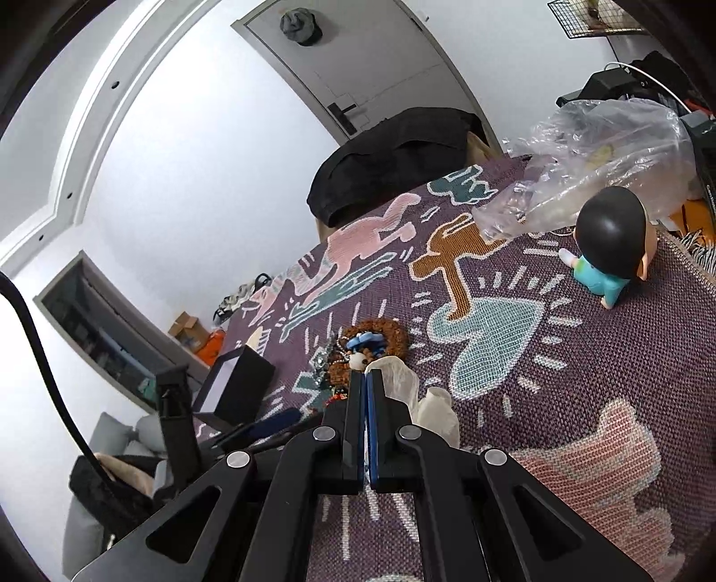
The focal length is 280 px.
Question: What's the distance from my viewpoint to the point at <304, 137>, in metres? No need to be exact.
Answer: About 1.45m.

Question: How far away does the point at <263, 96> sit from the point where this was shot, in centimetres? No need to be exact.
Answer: Close to 125cm.

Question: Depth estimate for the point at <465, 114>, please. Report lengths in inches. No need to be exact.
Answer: Roughly 22in.

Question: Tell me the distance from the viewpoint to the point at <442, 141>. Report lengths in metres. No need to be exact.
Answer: Depth: 0.53m.

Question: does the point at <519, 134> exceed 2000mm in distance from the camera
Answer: Nope.

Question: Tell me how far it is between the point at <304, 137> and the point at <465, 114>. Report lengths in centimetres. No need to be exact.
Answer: That's roughly 123cm.

